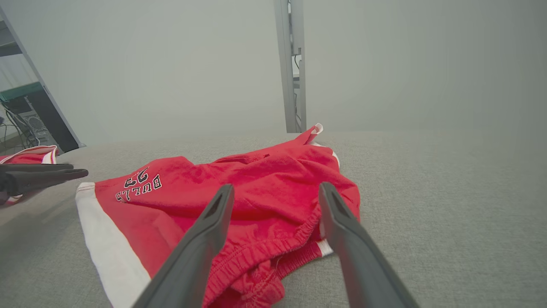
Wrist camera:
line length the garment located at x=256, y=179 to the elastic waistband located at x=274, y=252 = 0.100 metres
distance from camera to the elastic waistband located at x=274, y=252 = 0.148 metres
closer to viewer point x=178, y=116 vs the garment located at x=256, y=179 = the garment located at x=256, y=179
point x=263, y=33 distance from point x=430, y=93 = 0.494 metres
